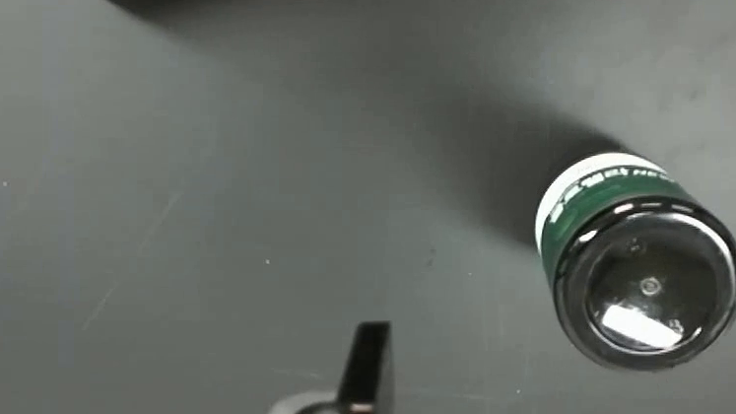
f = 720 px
| distance from camera to the point at x=250, y=360 | 387 millimeters |
| distance from camera to the point at x=281, y=78 | 347 millimeters |
| distance from camera to the point at x=280, y=97 | 349 millimeters |
